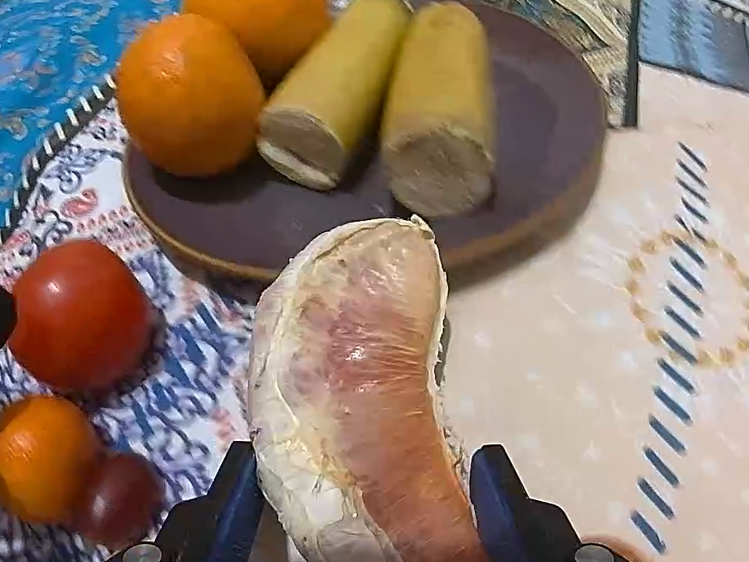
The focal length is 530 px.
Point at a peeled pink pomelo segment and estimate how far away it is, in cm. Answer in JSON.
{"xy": [369, 412], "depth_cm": 11.1}
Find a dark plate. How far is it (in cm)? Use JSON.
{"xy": [539, 107], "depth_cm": 18.5}
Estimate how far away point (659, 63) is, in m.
0.226
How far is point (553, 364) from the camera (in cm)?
14.4
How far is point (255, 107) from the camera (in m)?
0.166
